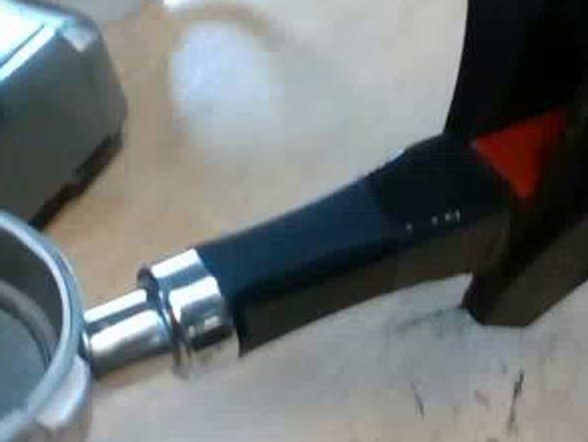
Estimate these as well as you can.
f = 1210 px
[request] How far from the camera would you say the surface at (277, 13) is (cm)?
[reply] 53.5 centimeters
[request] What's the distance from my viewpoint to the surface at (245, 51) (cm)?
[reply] 51.3 centimeters
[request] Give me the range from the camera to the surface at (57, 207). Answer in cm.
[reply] 43.5 centimeters
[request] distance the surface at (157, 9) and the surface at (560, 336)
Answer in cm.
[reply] 23.5 centimeters
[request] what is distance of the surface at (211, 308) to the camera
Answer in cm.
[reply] 24.6 centimeters
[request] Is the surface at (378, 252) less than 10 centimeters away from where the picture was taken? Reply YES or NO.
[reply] NO
